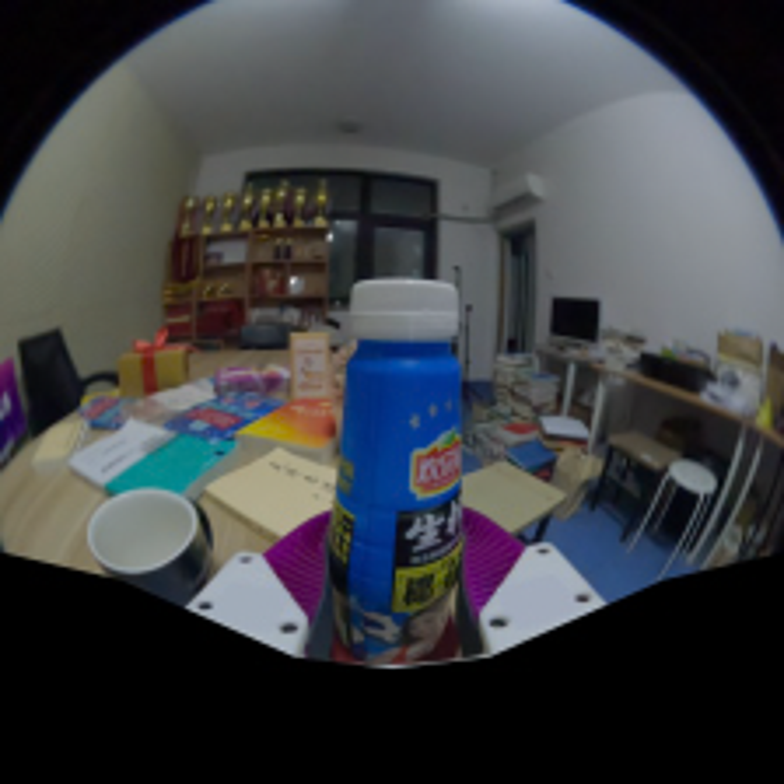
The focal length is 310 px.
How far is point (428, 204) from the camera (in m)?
3.228
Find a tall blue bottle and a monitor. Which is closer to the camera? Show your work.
Tall blue bottle: pixel (400, 456), depth ≈ 8.4 cm
Monitor: pixel (579, 320), depth ≈ 217.4 cm
Comparison: 8.4 < 217.4
Closer to the camera: tall blue bottle
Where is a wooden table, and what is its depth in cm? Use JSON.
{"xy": [229, 523], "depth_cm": 25.3}
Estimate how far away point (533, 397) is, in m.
1.968
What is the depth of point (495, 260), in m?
3.575
